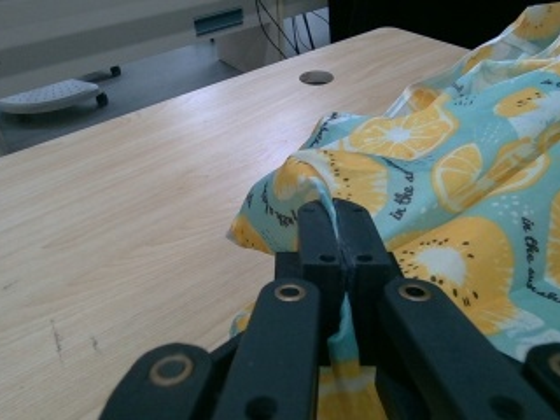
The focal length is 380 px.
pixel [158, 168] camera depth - 0.402 meters
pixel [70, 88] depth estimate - 1.682 meters
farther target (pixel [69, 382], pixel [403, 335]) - pixel [69, 382]
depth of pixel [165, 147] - 0.430 meters
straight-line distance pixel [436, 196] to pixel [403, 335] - 0.099 meters
